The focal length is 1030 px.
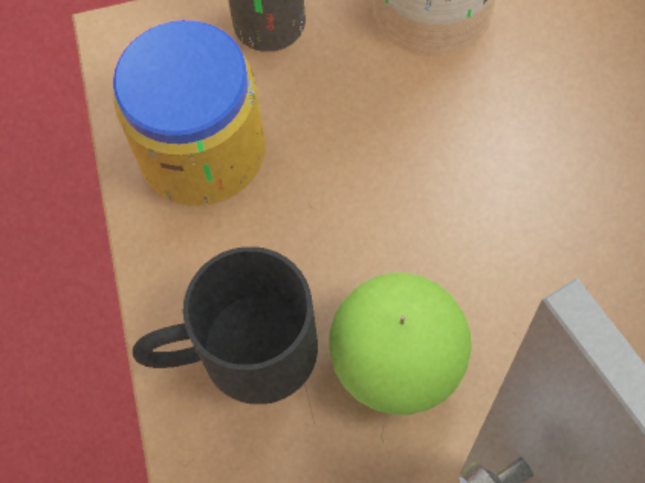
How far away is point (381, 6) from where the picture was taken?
2.359 ft

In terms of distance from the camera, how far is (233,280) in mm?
633

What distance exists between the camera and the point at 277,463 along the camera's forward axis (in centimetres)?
62.8

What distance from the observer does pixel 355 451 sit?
629mm

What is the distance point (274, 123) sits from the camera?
71.9 cm

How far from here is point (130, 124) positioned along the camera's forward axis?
24.42 inches

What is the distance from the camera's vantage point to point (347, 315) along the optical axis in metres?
0.595

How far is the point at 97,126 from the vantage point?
2.373 feet
